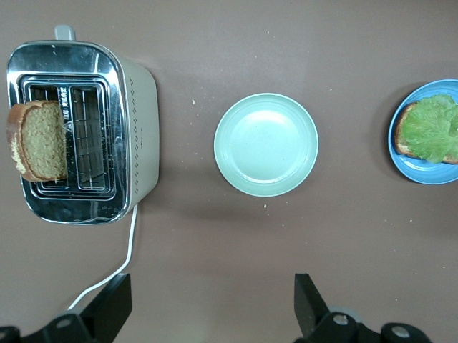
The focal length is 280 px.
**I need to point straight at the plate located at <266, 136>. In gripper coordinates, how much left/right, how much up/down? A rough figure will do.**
right by 3 inches; up by 4 inches

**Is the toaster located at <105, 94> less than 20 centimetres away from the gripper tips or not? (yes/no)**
no

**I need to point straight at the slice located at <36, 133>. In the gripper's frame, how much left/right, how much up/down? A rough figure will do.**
left by 9 inches; up by 4 inches

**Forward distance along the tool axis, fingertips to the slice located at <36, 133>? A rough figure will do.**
approximately 7 inches

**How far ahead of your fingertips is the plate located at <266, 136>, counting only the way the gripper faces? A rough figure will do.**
approximately 15 inches

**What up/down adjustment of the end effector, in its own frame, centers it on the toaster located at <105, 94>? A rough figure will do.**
up by 6 inches

